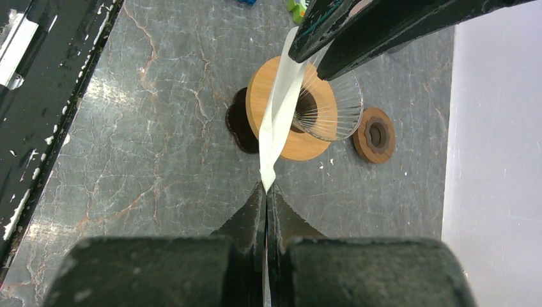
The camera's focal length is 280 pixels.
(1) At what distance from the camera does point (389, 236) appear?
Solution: About 52.7 centimetres.
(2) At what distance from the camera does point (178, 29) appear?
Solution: About 34.6 centimetres.
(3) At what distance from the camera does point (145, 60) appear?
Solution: About 32.3 centimetres.
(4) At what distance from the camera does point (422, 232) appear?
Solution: About 57.0 centimetres.
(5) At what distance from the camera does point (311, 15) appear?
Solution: About 13.2 centimetres.
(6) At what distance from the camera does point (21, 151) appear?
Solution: About 25.7 centimetres.
